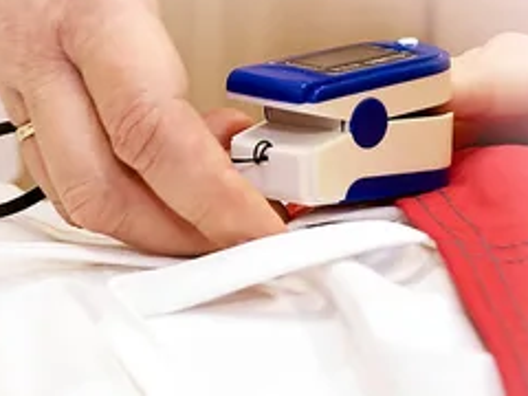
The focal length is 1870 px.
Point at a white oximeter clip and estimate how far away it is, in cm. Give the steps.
Position in the image: (346, 124)
Opposite edges: (232, 141), (449, 113)
Size in pixels = sqrt((449 - 232)^2 + (141 - 113)^2) = 219 px
Actual size: about 5.6 cm
Distance = focal length * actual size / size in pixels = 1870 * 5.6 / 219 = 47.8 cm
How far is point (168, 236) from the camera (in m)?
0.474
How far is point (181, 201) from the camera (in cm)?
46.5
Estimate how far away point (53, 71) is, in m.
0.482
